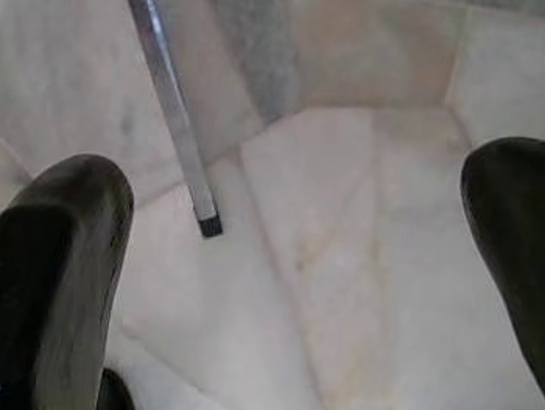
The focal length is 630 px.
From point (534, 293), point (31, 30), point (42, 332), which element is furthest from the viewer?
point (31, 30)

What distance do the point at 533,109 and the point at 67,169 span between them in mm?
702

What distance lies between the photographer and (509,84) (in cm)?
70.9

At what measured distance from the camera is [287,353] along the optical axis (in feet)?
2.193

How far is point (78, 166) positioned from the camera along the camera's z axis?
91 millimetres

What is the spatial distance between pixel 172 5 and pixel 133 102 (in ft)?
0.376

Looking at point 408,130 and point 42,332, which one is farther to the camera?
point 408,130

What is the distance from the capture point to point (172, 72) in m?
0.467

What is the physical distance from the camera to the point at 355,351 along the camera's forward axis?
26.62 inches

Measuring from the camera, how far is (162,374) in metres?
0.653

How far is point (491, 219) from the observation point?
0.321 feet

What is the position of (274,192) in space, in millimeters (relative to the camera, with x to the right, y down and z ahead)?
(1, -14, 673)

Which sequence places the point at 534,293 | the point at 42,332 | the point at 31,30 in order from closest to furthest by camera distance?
1. the point at 42,332
2. the point at 534,293
3. the point at 31,30

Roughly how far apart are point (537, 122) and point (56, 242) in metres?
0.720

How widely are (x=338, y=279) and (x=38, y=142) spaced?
349 mm

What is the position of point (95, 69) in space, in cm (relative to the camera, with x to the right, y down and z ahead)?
(-19.1, -14.6, 65.7)

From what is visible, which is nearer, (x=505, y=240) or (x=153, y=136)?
(x=505, y=240)

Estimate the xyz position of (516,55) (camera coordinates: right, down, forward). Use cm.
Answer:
(26.4, -16.4, 71.1)

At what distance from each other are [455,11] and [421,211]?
8.78 inches

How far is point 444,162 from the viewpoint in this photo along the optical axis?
27.39 inches

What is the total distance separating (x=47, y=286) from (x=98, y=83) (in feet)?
2.075

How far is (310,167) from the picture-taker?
67.9 cm

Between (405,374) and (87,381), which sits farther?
(405,374)
